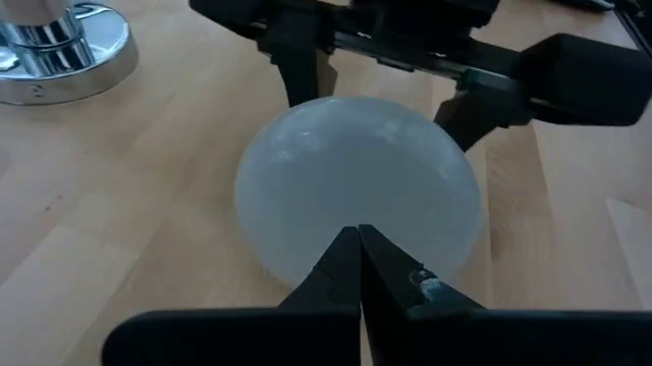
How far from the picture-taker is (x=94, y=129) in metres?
0.20

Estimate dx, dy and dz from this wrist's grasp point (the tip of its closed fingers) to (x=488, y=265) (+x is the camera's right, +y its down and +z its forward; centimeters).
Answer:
(8.3, 2.7, 8.1)

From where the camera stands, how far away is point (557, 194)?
24.0 centimetres

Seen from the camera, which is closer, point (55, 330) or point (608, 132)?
point (55, 330)

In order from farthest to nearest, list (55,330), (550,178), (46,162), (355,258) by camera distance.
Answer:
(550,178), (46,162), (55,330), (355,258)

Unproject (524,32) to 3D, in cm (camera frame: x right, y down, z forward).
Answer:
(24.5, -19.4, 40.9)

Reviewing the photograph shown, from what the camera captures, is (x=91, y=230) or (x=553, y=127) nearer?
(x=91, y=230)

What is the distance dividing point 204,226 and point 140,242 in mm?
31

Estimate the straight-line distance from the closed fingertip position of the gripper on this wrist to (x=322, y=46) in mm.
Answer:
103

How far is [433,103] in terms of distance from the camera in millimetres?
284

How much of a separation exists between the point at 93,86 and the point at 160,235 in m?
0.13

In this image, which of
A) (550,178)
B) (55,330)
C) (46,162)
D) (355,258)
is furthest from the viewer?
(550,178)

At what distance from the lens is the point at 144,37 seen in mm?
270

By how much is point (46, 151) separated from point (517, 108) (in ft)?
0.82

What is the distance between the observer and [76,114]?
0.21 meters

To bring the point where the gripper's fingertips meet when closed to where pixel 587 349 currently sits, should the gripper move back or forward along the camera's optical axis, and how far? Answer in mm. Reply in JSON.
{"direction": "back", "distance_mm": 73}

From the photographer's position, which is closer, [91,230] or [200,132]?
[91,230]

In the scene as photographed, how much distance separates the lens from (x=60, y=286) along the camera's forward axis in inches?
5.65

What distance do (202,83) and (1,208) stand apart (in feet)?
0.46

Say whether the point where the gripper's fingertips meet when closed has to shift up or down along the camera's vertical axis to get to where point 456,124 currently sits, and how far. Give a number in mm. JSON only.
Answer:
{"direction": "up", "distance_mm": 50}

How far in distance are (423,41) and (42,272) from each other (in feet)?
0.66

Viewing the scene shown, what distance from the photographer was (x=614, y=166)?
0.28 meters

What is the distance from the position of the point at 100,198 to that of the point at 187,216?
0.153 ft

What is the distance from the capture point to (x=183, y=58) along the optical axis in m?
0.26

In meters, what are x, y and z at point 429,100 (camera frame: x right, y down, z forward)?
(0.088, -0.075, 0.285)

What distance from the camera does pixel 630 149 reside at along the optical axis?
0.29 meters

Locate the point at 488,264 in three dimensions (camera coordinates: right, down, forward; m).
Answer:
(0.093, 0.046, 0.191)
